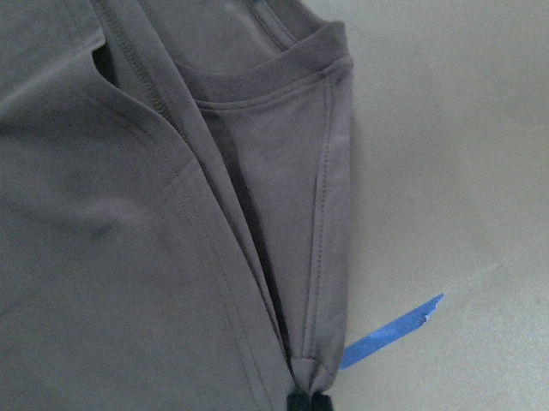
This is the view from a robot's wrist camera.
**how far away is the spot at pixel (x=22, y=172) from the camera in this shot
Report lengths in centimeters. Tell me briefly.**
It's about 23 cm away.

**how far away is the spot at pixel (x=390, y=241) from the camera in this shot
Report lengths in centimeters. Tell me briefly.**
It's about 22 cm away.

**how far away is the spot at pixel (x=213, y=217) from the camera in this shot
Report lengths in centimeters. Tell me briefly.**
It's about 21 cm away.

**how far away is the spot at pixel (x=103, y=68) from the camera in this shot
Report lengths in centimeters. Tell me briefly.**
It's about 22 cm away.

